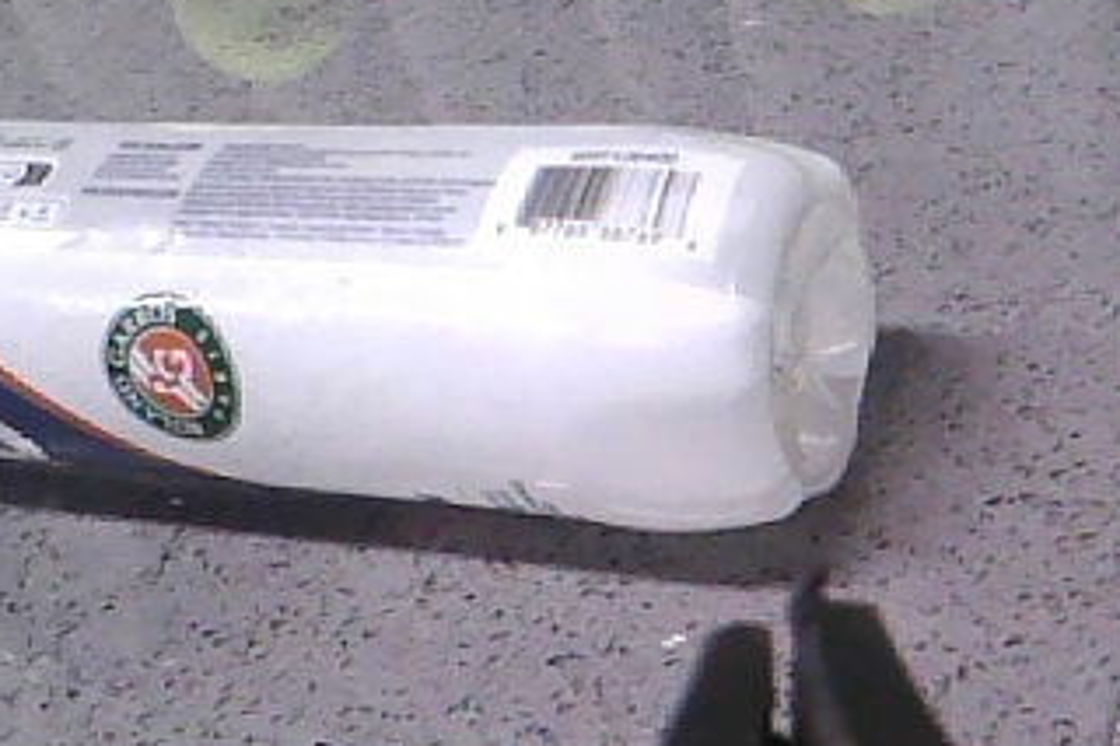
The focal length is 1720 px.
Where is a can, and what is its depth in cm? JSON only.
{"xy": [558, 320], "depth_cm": 28.7}
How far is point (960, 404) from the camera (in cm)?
34.4
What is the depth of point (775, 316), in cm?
28.2
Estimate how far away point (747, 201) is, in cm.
28.5
